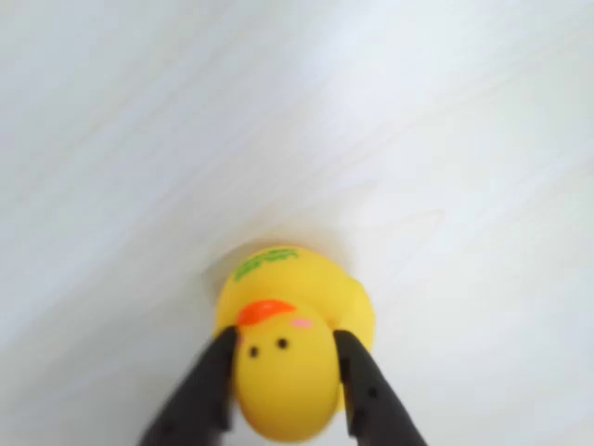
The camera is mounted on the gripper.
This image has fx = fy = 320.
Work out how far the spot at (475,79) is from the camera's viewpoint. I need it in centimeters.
13.3cm
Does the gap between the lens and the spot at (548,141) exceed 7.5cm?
Yes
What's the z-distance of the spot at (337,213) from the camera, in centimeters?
14.0cm
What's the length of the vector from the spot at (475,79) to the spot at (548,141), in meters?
0.044m
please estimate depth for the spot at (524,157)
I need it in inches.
5.5in
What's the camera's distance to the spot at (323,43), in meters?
0.127m
